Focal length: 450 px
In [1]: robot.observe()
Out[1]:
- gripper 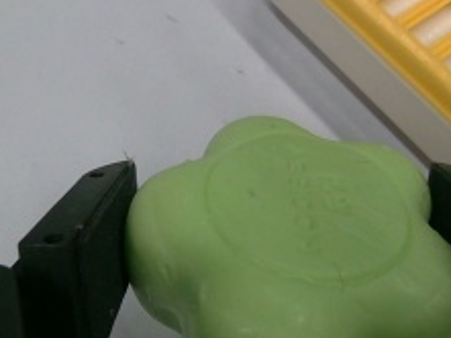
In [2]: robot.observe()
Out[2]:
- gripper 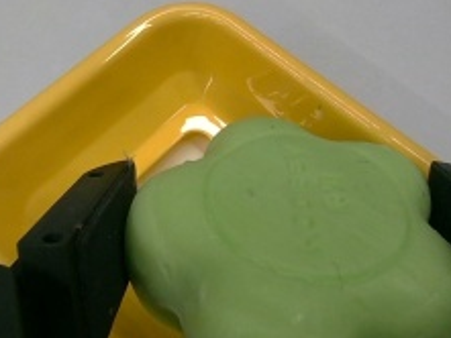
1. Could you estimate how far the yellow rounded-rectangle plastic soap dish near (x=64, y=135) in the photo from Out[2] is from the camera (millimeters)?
123
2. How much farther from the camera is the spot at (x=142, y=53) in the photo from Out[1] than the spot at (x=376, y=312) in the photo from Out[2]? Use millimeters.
105
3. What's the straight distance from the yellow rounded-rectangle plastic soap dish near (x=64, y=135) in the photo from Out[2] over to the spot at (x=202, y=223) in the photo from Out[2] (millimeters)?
67
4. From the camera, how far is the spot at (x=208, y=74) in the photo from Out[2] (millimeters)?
140
